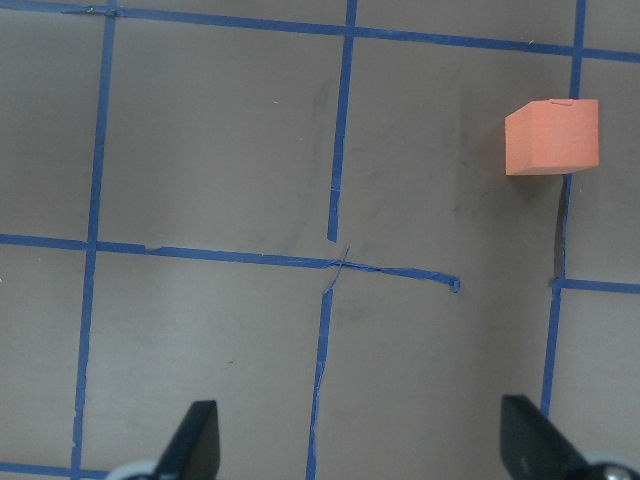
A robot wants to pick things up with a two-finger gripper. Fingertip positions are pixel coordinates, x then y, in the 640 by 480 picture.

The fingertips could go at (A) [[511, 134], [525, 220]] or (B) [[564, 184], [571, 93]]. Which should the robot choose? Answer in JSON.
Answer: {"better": "B", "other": "finger_hits_object"}

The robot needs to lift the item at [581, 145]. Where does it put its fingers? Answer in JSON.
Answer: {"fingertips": [[540, 185], [557, 93]]}

